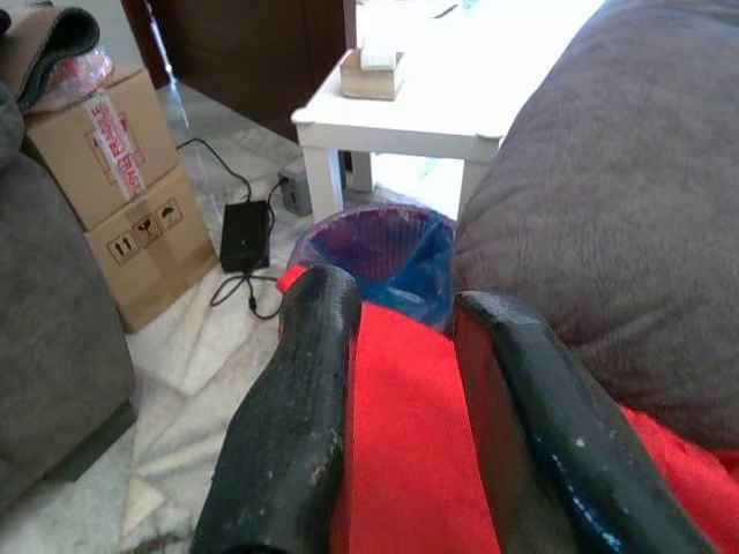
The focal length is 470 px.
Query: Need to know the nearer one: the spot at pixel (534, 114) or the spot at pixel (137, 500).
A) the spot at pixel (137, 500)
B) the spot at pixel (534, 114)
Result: B) the spot at pixel (534, 114)
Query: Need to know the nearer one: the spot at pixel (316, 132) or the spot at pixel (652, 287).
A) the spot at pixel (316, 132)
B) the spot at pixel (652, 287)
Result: B) the spot at pixel (652, 287)
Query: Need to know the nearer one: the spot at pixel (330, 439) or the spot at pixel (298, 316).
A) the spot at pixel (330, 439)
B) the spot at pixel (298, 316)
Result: A) the spot at pixel (330, 439)
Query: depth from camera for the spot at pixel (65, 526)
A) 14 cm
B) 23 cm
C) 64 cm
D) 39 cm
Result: C) 64 cm
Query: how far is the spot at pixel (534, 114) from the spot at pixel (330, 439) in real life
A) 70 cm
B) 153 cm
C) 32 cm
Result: C) 32 cm
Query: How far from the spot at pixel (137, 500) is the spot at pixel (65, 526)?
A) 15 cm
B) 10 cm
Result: B) 10 cm
